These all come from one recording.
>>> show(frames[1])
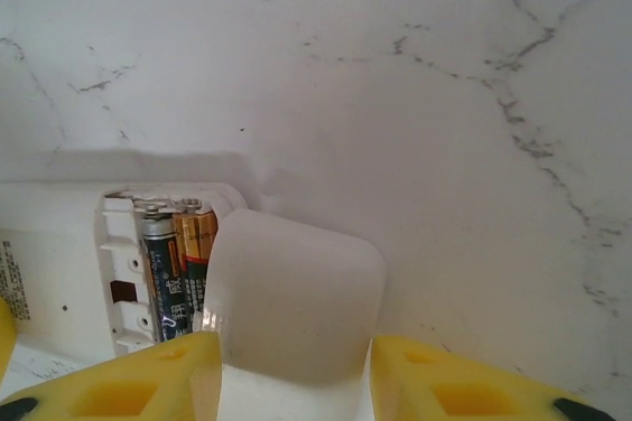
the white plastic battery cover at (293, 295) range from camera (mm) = 91
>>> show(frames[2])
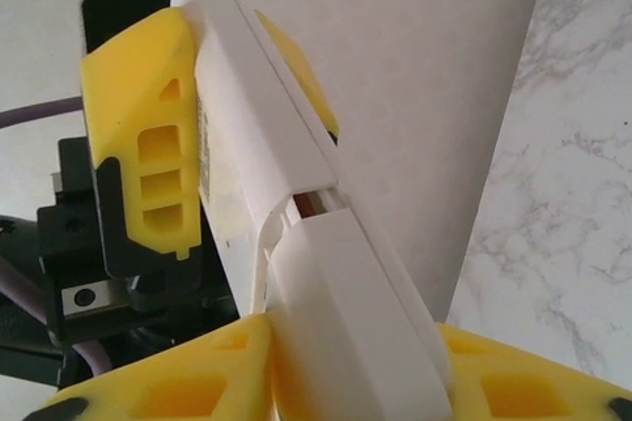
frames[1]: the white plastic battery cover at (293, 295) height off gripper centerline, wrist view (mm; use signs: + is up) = 13
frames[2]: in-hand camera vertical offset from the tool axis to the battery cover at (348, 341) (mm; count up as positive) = 20
